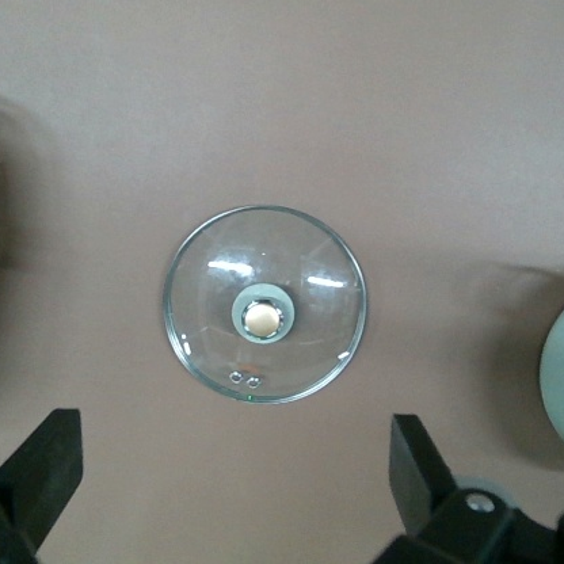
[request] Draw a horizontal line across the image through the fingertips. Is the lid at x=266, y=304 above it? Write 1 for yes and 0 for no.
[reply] 1
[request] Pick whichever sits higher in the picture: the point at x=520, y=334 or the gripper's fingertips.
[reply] the point at x=520, y=334
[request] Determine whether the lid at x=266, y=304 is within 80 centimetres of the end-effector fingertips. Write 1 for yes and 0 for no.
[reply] 1
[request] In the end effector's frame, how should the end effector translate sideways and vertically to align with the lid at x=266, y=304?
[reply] right 0.6 centimetres, down 3.9 centimetres
